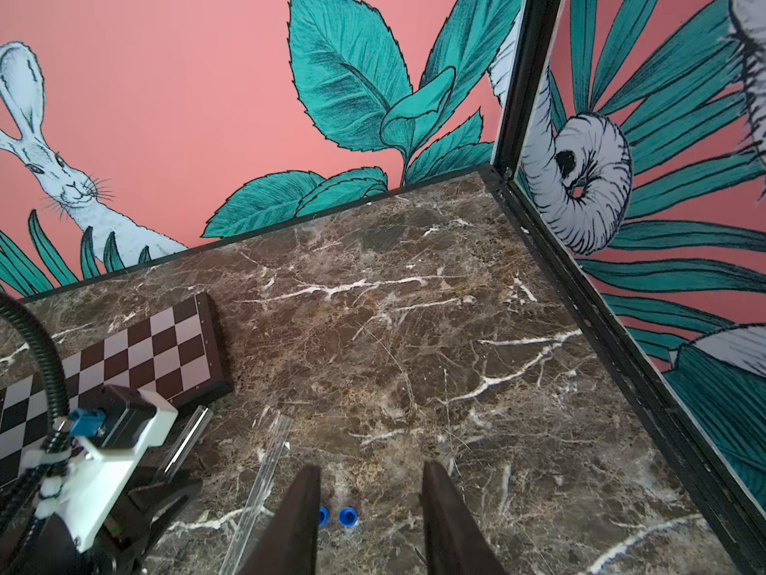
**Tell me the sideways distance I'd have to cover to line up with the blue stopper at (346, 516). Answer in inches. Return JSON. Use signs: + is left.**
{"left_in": 0.8}

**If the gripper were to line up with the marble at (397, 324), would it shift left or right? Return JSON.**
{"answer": "right"}

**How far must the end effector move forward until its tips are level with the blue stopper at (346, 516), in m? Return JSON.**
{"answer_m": 0.129}

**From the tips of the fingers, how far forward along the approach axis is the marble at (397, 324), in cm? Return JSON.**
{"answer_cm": 29.9}

